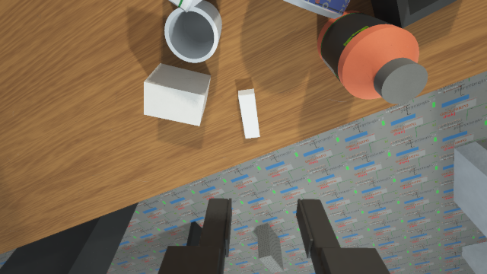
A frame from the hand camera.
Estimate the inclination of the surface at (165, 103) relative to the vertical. 90 degrees
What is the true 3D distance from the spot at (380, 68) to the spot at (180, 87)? 180 millimetres
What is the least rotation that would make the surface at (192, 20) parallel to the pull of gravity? 90 degrees
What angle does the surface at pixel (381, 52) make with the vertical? 35 degrees
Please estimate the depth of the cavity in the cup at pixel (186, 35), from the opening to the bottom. 54 millimetres
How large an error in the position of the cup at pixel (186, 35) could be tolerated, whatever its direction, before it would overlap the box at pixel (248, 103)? 64 millimetres
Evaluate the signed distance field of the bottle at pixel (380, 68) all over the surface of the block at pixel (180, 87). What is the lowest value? 128 millimetres
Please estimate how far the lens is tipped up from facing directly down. 36 degrees
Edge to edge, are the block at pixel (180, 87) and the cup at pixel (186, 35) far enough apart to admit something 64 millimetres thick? no
